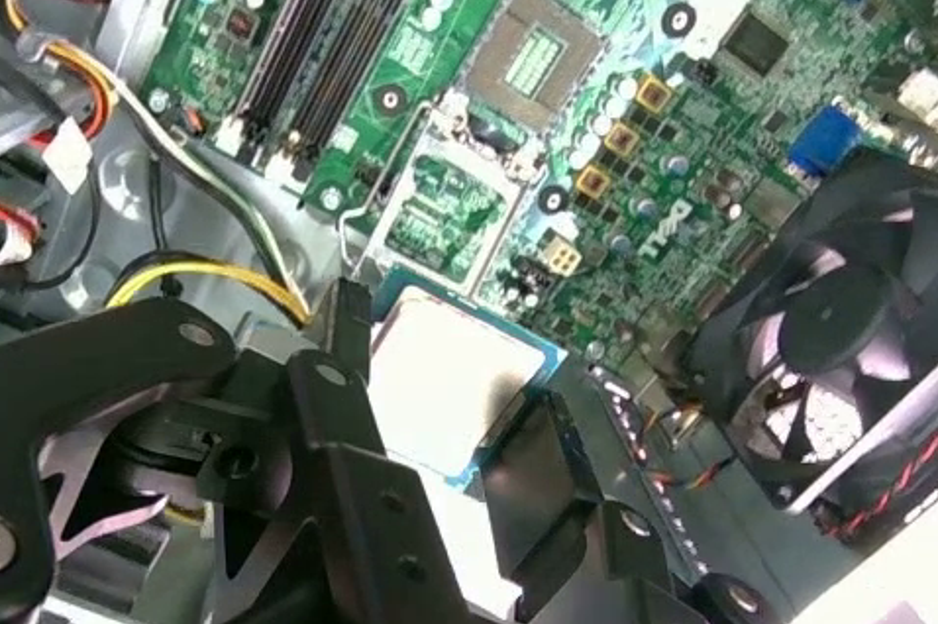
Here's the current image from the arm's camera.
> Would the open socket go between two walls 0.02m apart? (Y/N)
N
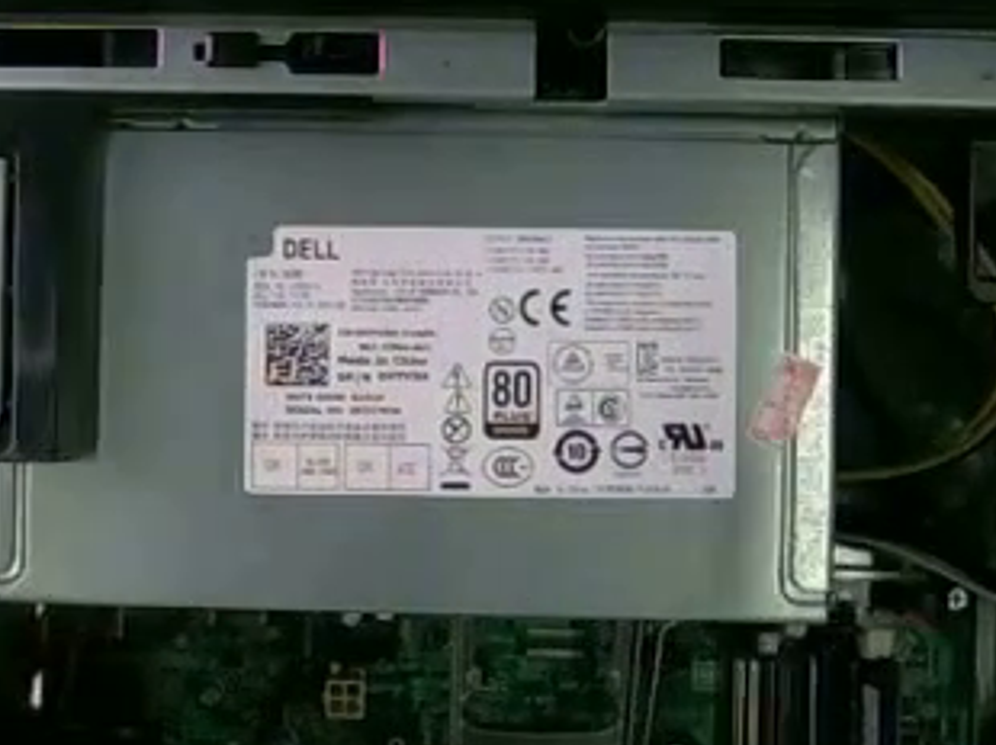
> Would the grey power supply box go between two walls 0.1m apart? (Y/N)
Y
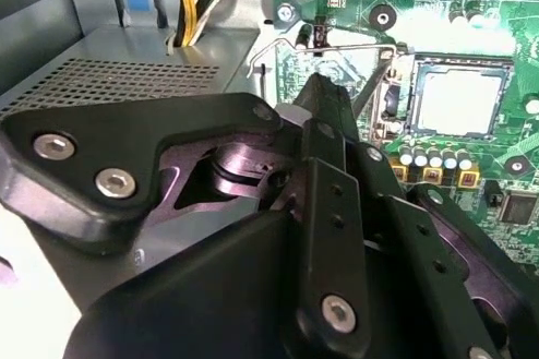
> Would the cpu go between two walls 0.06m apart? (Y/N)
Y
